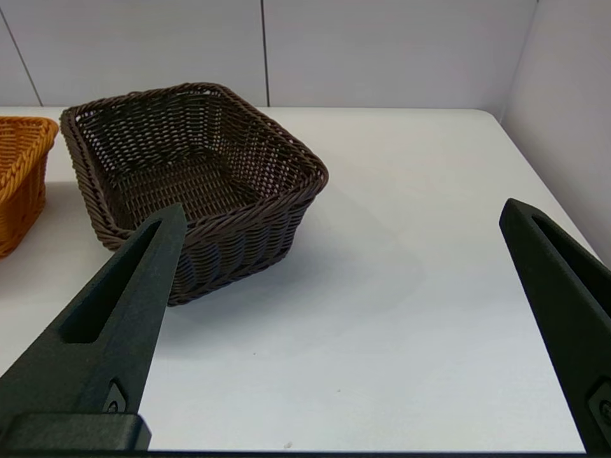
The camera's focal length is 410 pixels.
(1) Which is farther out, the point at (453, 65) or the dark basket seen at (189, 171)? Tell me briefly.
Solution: The point at (453, 65) is further away.
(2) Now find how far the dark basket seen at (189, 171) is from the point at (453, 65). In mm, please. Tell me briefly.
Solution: Roughly 456 mm.
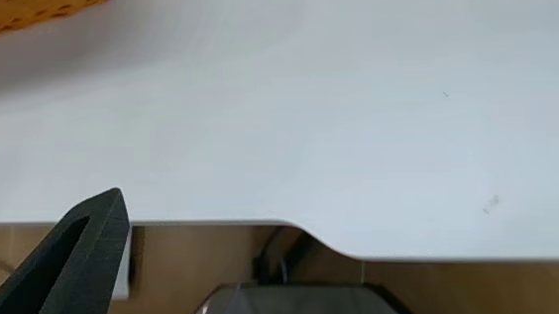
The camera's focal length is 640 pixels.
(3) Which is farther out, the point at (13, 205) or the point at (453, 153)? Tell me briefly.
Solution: The point at (13, 205) is further away.
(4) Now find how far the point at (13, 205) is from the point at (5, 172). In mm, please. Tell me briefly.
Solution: Roughly 31 mm.
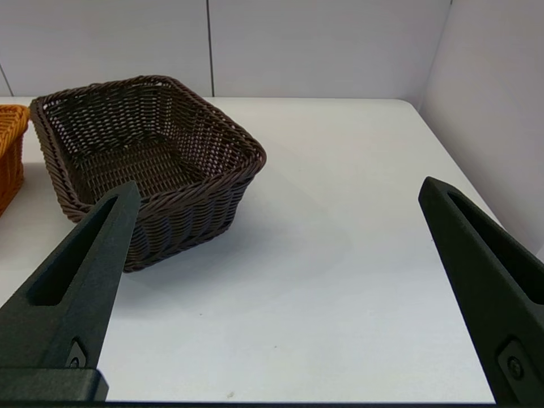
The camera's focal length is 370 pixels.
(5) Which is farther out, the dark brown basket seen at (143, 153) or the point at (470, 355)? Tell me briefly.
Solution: The dark brown basket seen at (143, 153) is further away.
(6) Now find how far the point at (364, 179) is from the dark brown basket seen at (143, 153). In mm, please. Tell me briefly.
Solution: Roughly 314 mm.
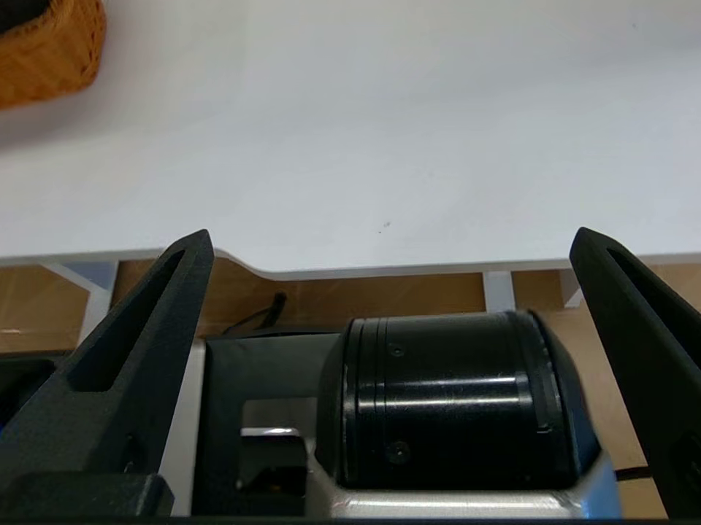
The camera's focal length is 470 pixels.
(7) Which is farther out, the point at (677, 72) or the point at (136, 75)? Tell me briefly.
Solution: The point at (136, 75) is further away.
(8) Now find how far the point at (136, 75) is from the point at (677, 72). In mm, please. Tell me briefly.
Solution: Roughly 441 mm.
